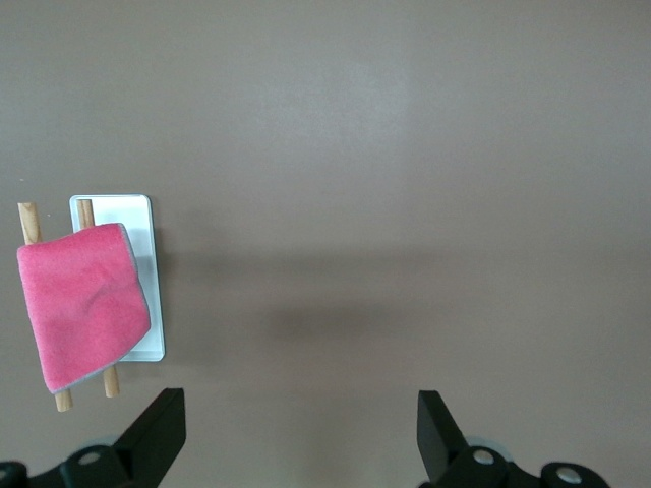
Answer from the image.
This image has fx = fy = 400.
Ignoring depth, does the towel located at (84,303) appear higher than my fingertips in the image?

Yes.

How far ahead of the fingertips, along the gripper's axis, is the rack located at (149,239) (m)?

0.375 m forward.

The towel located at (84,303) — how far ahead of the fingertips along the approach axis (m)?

Still 0.269 m.

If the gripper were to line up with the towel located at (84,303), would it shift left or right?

Confirmed: left.

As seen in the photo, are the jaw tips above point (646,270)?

No.

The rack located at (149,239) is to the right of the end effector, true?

no

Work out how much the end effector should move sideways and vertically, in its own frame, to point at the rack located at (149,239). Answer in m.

Move 0.235 m left and 0.042 m up.

